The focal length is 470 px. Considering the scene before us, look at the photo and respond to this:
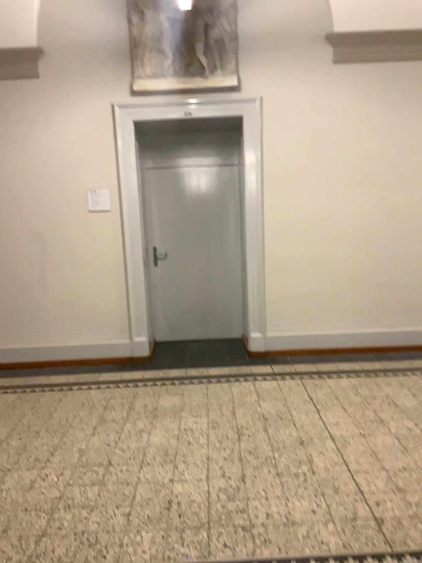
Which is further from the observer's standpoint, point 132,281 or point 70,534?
point 132,281

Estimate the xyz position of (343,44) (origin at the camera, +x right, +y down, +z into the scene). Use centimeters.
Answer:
(122, -213, 432)

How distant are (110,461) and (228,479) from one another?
756 mm

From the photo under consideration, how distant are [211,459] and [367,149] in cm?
321

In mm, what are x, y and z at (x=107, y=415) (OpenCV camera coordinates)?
(-778, 1067, 3564)

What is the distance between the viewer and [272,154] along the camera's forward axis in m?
4.49

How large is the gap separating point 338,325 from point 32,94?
369cm

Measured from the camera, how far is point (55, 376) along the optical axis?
4.41 metres

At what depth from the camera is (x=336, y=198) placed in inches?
179

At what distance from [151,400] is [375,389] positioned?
181 cm

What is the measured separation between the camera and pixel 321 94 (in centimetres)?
441

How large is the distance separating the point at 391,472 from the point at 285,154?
2.94 meters

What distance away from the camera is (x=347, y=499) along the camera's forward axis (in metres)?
2.42

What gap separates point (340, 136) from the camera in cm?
446

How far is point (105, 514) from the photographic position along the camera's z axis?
237 centimetres

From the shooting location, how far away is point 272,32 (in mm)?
4309

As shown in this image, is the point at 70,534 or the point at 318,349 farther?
the point at 318,349

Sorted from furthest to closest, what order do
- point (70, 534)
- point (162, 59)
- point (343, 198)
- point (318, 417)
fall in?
point (343, 198) → point (162, 59) → point (318, 417) → point (70, 534)

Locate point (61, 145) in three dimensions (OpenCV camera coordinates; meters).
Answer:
(-1.41, -1.24, 4.46)

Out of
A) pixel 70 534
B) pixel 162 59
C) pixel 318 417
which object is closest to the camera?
pixel 70 534

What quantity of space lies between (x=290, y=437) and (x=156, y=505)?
1043 millimetres

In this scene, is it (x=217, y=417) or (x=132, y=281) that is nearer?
(x=217, y=417)

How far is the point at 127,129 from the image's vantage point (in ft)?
14.5
